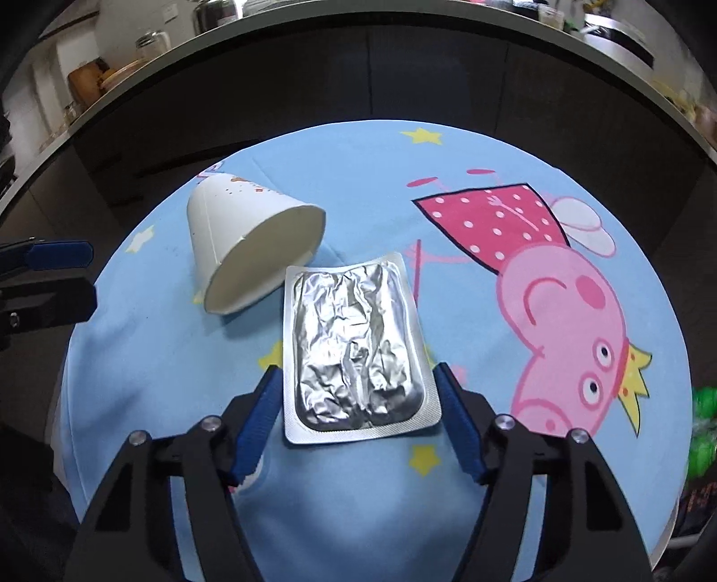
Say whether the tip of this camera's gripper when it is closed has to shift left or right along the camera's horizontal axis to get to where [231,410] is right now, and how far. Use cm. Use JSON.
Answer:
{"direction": "left", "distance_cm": 4.5}

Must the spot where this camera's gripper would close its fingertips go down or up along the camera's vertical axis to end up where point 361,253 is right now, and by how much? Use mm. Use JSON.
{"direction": "up", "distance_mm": 65}

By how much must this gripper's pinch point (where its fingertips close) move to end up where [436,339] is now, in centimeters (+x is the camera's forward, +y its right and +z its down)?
(0.7, 3.8, -1.5)

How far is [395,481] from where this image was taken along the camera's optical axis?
100 millimetres

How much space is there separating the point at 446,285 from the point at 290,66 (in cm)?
71.4

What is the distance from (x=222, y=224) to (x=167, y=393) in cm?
10.3

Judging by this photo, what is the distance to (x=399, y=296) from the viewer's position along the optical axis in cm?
13.9

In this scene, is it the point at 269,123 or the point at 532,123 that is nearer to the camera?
the point at 532,123

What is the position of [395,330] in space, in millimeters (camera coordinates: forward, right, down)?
(127, 17, 15)

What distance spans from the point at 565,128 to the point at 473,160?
627 mm

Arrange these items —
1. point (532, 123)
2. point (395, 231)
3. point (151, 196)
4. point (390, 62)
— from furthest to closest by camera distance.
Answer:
point (151, 196) → point (532, 123) → point (390, 62) → point (395, 231)

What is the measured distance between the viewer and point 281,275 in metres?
0.157

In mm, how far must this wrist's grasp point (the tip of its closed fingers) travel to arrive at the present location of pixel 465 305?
68

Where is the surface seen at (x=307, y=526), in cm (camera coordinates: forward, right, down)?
(8.8, -2.3, 10.0)

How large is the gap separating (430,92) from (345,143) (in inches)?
18.63

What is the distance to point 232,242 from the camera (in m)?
0.120

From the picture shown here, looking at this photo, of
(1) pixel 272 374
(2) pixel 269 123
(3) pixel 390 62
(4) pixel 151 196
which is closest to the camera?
(1) pixel 272 374

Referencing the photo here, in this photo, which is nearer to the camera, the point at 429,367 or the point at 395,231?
the point at 429,367

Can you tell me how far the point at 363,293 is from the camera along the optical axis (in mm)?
141

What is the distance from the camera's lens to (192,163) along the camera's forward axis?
76.6 centimetres

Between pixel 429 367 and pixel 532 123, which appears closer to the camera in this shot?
pixel 429 367

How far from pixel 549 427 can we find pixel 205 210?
0.223 m

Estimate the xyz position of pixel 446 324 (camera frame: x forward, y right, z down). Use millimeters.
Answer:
(141, 46, 14)

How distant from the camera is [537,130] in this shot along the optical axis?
0.539 m

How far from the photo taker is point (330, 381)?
11.8 centimetres

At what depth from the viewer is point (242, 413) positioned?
8.1 cm

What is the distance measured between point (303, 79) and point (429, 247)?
669 mm
